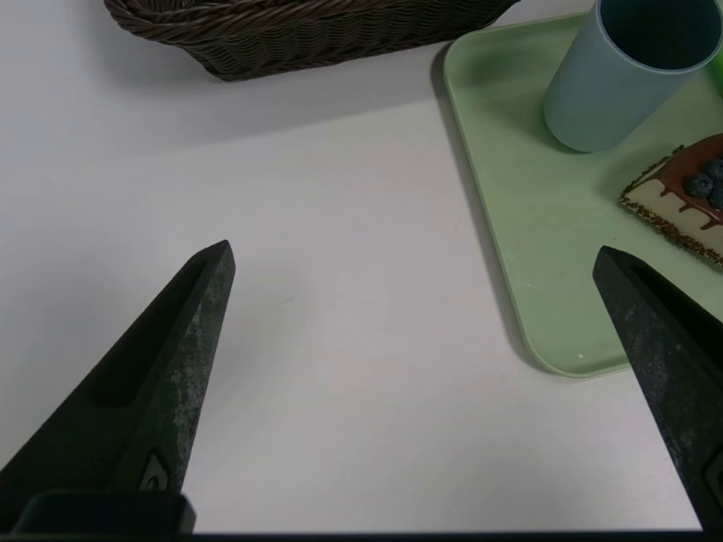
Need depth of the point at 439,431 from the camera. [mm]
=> 307
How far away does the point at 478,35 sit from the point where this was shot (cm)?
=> 37.4
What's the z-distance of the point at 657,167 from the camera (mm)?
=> 318
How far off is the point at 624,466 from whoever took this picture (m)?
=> 0.299
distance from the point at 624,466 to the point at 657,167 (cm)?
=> 19.7
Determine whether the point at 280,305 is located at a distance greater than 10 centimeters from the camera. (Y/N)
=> Y
